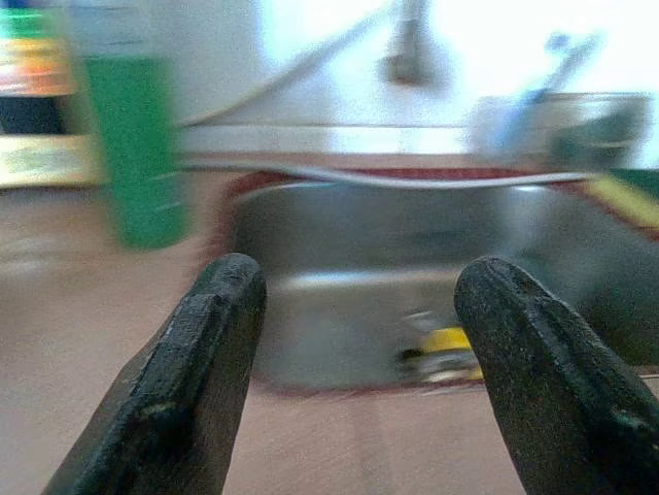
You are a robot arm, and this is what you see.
What is the distance between the camera and the surface at (61, 274) in meters?
I'd estimate 0.28 metres.
Give the 3D distance separating the surface at (61, 274) and the surface at (616, 98). [meters]
~0.63 metres
Taking depth into account, what's the distance between the surface at (122, 31) and the surface at (454, 354) in meters?
Estimated: 0.36 metres.
Estimate the camera's range to the surface at (454, 354). [meters]
Approximately 0.39 metres.
Compare the depth of the surface at (137, 294) and the surface at (616, 98); which is closer to the camera?
The surface at (137, 294) is closer to the camera.
Looking at this photo, is the surface at (289, 95) farther from the camera than the surface at (122, 31)? Return a boolean.
true
